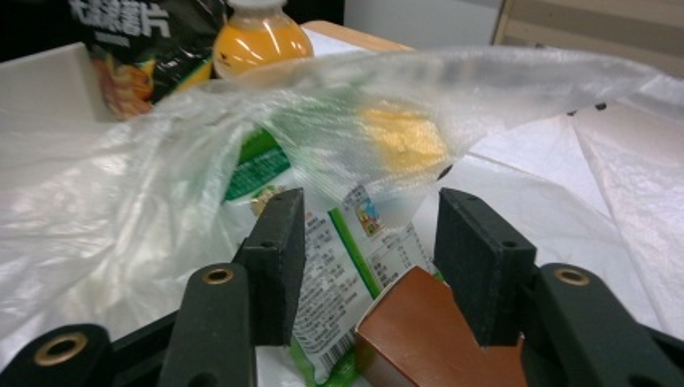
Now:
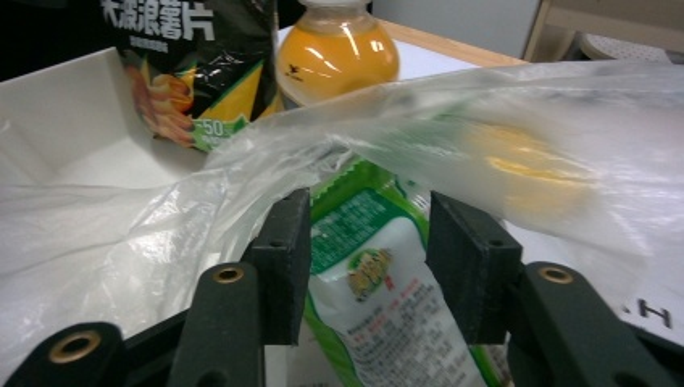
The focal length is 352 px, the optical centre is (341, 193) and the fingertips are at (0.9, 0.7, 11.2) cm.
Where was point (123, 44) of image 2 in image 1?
[90, 39]
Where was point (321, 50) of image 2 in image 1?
[247, 42]
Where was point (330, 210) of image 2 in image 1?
[245, 160]
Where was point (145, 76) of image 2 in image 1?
[110, 67]
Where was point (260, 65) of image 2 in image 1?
[210, 59]
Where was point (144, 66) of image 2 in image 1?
[109, 59]
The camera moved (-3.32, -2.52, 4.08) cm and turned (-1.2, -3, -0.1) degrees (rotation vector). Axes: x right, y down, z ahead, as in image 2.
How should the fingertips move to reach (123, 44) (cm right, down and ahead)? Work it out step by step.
Match in image 1: (90, 39)
Lens distortion: small
Without the rotation = (90, 39) rotated by (1.2, 3, 0.1) degrees = (115, 35)
Shift in y = 35 - 44 = -9 px, too small to triangulate
Depth by eye ≈ 25.9 cm
Right of the camera ≈ -16.2 cm
Down from the camera ≈ -11.1 cm
From the fingertips = (right, down, depth) - fingertips = (-16.2, -11.1, 25.9) - (0.9, 0.7, 11.2) = (-17.1, -11.8, 14.7) cm
If I closed now, would that point be between the fingertips? no
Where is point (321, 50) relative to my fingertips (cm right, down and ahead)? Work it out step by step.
Match in image 1: (247, 42)
Lens distortion: small
Without the rotation = (247, 42) rotated by (1.2, 3, 0.1) degrees = (266, 35)
Shift in x = 266 - 321 = -55 px
Pixels from centre = 266 - 341 = -75 px
Depth = (focal length · move right - pixels from centre · move ahead) / shift = (352 · (-3.32) - (-75) · 4.08) / (-55) = (-1168.64 - (-306)) / (-55) = -862.64 / (-55) = 15.7 cm
Right of the camera = (x - centre x) · depth / focal length = (321 - 341) · 15.7 / 352 = -0.9 cm
Down from the camera = (y - centre y) · depth / focal length = (50 - 193) · 15.7 / 352 = -6.4 cm
From the fingertips = (right, down, depth) - fingertips = (-0.9, -6.4, 15.7) - (0.9, 0.7, 11.2) = (-1.8, -7.1, 4.5) cm
If I closed now, would that point be between the fingertips? no
